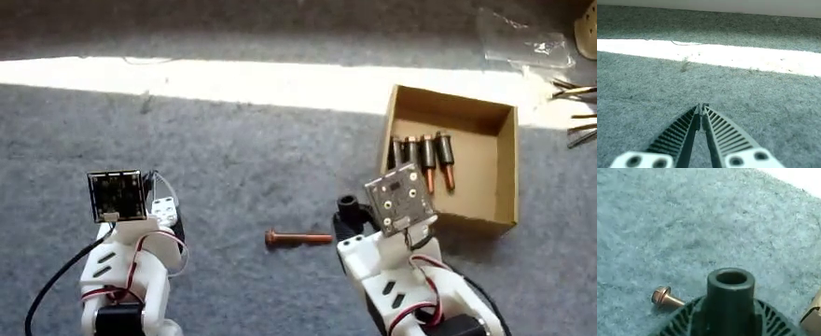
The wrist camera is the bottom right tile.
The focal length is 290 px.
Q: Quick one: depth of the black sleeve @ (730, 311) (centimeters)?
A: Around 10.2 centimeters.
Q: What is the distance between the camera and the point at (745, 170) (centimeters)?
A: Around 32.1 centimeters.
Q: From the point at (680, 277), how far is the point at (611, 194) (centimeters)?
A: Around 12.0 centimeters.
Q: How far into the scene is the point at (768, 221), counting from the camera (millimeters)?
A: Around 289 millimeters.
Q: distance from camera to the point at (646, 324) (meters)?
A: Around 0.249 meters.
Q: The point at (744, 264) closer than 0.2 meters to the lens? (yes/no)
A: No.
